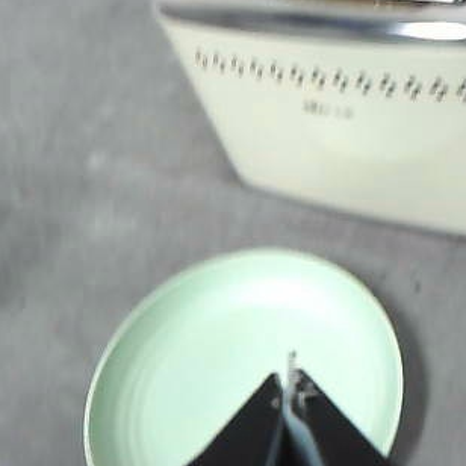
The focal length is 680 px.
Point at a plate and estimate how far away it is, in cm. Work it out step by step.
Position in the image: (221, 327)
Opposite edges: (87, 405), (393, 333)
Apparent size = √((393 - 87)² + (405 - 333)²) = 314 px
Physical size ≈ 19.8 cm
Distance = focal length · physical size / apparent size = 680 · 19.8 / 314 = 42.9 cm
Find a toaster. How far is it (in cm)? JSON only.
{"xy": [436, 109], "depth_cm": 35.1}
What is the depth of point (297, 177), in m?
0.469
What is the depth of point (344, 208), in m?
0.474
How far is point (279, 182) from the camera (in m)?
0.486
